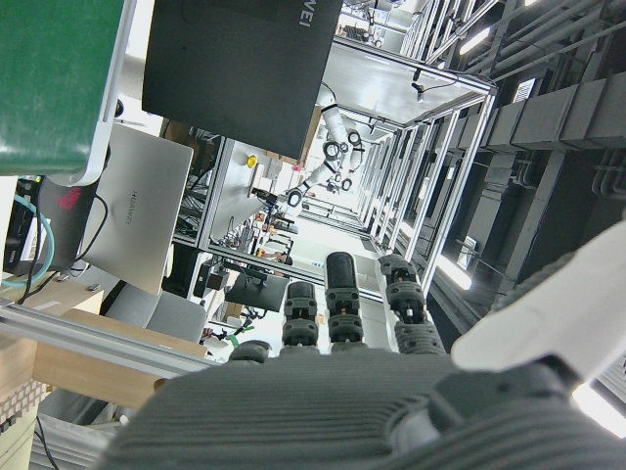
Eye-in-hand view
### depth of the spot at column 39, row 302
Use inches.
30.0 in

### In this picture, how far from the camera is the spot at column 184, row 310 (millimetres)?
2186 mm

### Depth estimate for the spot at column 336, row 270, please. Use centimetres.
24.1 cm

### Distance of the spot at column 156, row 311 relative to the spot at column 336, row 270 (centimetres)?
207.5 cm

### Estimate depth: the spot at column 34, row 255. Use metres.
0.723 m

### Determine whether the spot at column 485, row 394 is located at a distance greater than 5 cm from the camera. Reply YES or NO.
YES

